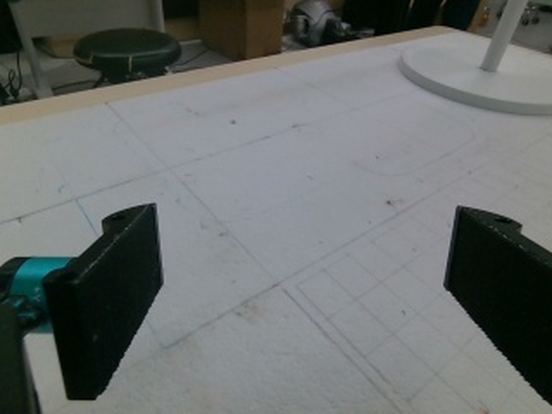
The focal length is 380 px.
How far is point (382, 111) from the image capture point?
369 millimetres

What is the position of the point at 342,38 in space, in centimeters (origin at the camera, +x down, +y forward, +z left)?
(-100.8, 224.7, -39.7)

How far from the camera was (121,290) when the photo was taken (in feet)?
0.261

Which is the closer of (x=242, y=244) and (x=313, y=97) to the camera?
(x=242, y=244)

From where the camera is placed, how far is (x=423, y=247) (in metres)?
0.222

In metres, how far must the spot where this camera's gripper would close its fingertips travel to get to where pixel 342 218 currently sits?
0.128

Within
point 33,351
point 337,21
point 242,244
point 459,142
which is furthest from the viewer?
point 337,21

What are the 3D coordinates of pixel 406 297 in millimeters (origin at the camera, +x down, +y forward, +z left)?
(46, 192, -66)

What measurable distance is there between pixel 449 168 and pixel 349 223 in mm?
115

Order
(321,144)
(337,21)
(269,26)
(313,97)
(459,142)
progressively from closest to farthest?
(321,144) < (459,142) < (313,97) < (269,26) < (337,21)

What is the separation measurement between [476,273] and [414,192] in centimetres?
18.1

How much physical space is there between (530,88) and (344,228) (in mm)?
334

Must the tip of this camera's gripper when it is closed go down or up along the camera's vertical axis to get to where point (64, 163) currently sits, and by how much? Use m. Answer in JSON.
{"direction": "up", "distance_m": 0.039}

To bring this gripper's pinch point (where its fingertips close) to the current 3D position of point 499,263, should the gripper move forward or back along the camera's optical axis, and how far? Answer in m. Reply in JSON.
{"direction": "back", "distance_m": 0.029}

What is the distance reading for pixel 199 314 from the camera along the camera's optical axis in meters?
0.174

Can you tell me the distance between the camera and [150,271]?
9.5cm

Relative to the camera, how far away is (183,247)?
208 millimetres

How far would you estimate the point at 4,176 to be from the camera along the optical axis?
24.5 centimetres

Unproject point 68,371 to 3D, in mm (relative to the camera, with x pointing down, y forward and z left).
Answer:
(30, 67, 38)

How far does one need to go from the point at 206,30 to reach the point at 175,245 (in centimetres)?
247.9

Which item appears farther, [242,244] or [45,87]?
[45,87]

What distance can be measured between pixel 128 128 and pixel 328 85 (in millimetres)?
218

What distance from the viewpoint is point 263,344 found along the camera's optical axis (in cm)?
16.6

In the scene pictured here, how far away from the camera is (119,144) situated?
0.287 m

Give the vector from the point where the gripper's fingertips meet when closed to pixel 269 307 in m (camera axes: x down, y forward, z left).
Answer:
(0.041, 0.067, 0.010)

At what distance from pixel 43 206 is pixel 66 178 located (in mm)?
29

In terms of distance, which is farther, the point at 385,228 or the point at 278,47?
the point at 278,47
